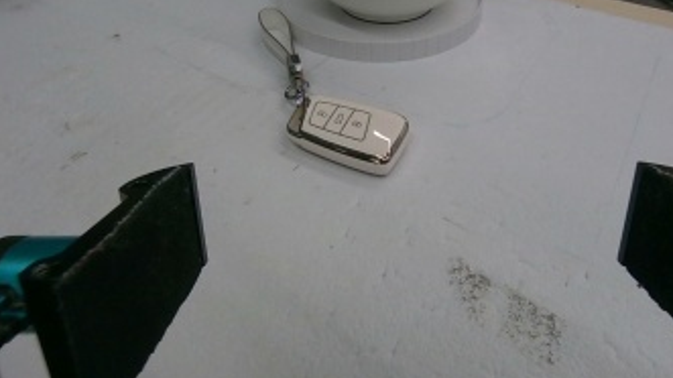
1. What would you say the width of the fob at (350, 133) is?
Best guess: 3.5 centimeters.
2. From the image, estimate how long the fob at (350, 133) really is.
close to 6.5 centimeters
3. Of the two, the fob at (350, 133) and the white base plate, which one is farther back?
The white base plate is further away.
